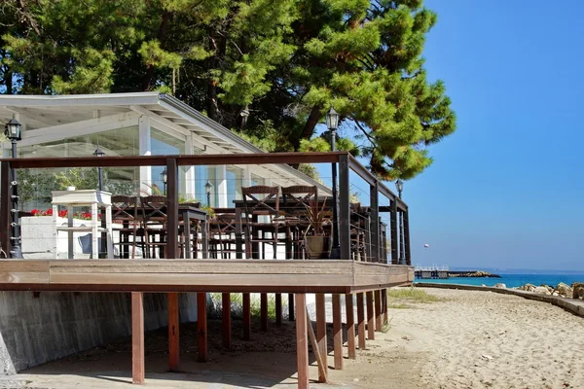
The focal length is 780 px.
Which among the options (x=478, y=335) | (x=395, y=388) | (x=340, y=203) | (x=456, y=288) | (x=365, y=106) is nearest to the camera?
(x=340, y=203)

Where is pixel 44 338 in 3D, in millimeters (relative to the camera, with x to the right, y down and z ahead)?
(-2771, 1617, 8758)

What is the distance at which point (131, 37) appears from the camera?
75.1 ft

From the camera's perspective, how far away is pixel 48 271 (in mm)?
7797

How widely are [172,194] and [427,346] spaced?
6466 millimetres

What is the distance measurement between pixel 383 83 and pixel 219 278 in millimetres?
18695

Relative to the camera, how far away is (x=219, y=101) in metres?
26.5

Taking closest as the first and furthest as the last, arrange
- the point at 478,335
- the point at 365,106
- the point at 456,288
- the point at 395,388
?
the point at 395,388 < the point at 478,335 < the point at 365,106 < the point at 456,288

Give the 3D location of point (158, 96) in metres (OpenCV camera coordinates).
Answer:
(-2.22, -1.62, 12.98)

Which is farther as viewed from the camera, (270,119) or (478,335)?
(270,119)

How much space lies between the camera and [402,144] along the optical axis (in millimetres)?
24875

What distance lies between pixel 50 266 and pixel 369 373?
4199mm

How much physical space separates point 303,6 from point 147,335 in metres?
17.3

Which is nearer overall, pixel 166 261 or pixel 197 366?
pixel 166 261

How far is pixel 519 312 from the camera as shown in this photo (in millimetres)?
19875

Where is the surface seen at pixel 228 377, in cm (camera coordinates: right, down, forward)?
(-69, 200, 852)

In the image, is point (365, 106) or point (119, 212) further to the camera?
point (365, 106)

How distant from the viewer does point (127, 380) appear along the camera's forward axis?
25.8ft

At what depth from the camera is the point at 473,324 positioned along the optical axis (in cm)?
1625

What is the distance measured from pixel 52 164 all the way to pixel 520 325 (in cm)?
1132

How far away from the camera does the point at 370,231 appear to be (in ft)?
32.8

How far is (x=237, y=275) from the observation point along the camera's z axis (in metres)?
7.55

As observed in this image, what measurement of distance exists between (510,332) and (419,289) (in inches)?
645
